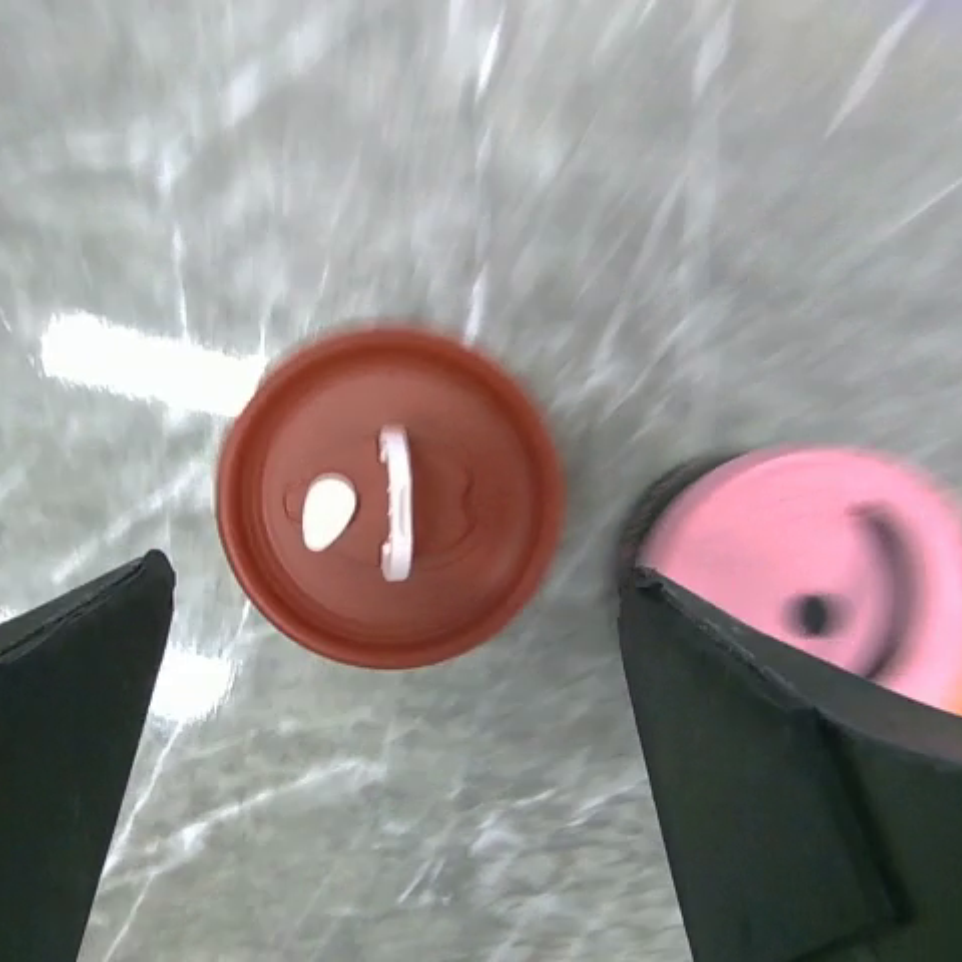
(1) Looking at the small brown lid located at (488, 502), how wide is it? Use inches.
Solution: 4.4 in
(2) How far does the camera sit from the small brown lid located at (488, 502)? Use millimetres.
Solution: 259 mm
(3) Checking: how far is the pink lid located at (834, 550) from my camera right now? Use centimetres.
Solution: 28.5 cm
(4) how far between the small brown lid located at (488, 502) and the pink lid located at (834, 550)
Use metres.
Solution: 0.133 m
